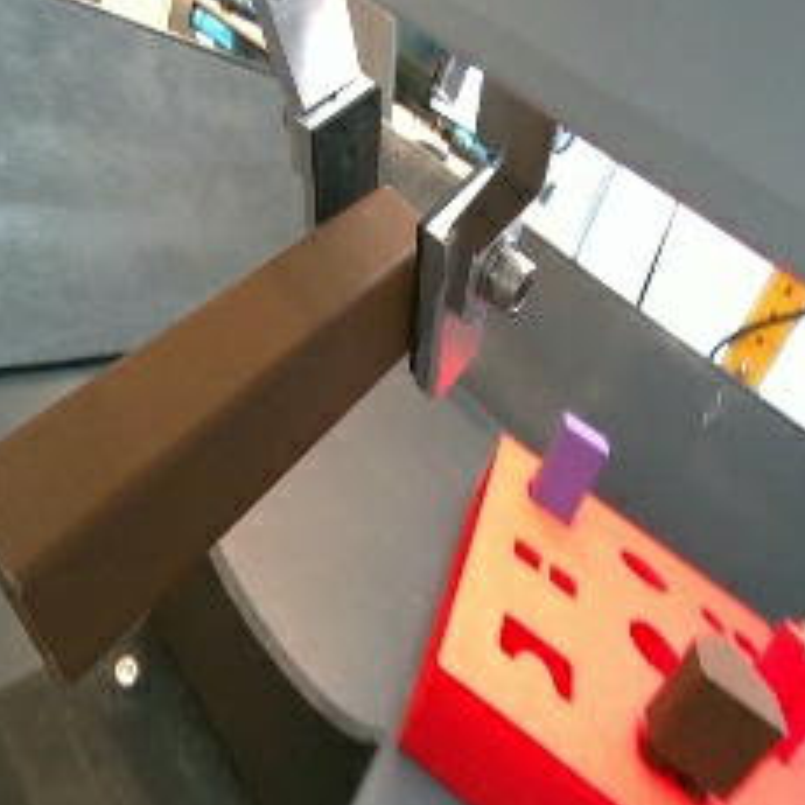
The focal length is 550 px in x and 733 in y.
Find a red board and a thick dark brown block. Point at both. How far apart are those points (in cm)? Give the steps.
Red board: at (551, 649), depth ≈ 29.6 cm
Thick dark brown block: at (85, 512), depth ≈ 8.1 cm
Gap across the image ≈ 16.7 cm
Depth gap = 29.6 − 8.1 = 21.5 cm
Distance = √(gap across the image² + depth gap²) = √(16.7² + 21.5²) = 27.2 cm
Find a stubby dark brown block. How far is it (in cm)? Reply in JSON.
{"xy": [715, 715], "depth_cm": 24.3}
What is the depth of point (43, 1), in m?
0.39
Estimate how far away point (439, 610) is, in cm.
35.2
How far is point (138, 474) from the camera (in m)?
0.09
